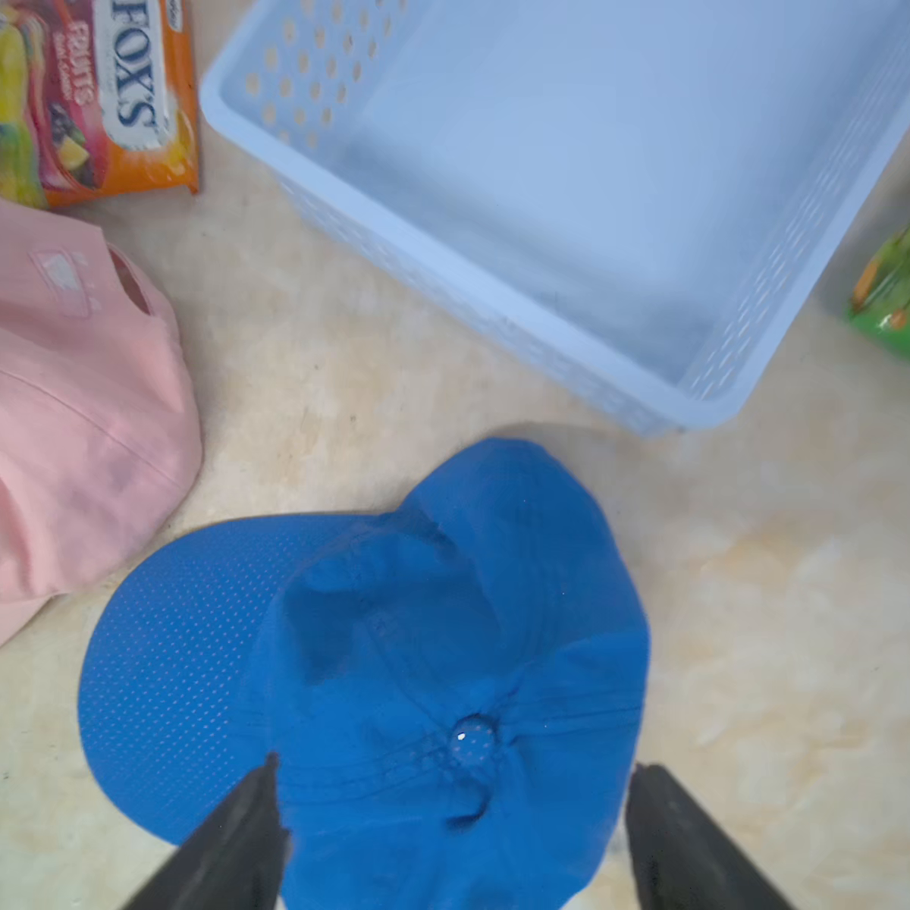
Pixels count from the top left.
Let me know the depth of the blue cap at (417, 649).
=> 17.0 centimeters
Test item: indicate whether the blue cap is located left or right of the gripper.
=> Left
